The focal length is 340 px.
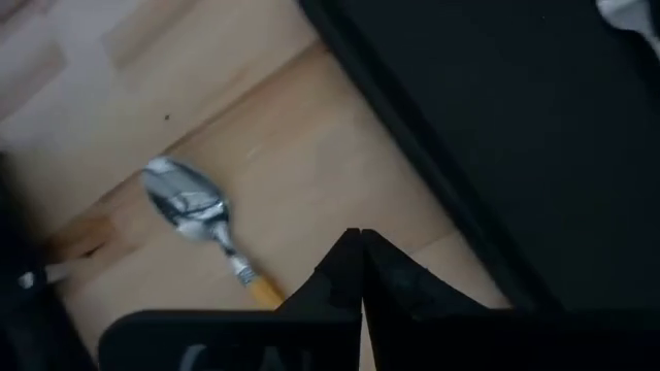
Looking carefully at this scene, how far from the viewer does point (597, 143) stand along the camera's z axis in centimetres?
17.2

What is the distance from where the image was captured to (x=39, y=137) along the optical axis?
0.228 meters

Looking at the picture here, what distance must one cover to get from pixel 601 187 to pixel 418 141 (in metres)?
0.098

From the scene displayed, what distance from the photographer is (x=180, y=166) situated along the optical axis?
0.688ft

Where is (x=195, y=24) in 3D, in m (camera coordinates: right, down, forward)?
(-0.086, -0.103, 0.207)

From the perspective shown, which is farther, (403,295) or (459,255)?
(459,255)

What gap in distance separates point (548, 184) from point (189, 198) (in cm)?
20.6

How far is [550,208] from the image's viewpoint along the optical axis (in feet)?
0.581

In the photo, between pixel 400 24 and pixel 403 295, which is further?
pixel 400 24

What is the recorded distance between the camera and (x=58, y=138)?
0.741 feet

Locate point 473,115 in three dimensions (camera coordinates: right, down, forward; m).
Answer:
(0.077, -0.040, 0.182)

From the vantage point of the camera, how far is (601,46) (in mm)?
170

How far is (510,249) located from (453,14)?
13.2cm

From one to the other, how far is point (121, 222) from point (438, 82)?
21.9cm

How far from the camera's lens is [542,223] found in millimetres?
178

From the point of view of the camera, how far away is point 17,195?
23.3 cm

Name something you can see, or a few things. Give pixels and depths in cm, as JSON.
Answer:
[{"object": "spoon", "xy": [191, 206], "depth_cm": 20.6}, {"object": "tray", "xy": [495, 123], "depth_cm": 18.0}]
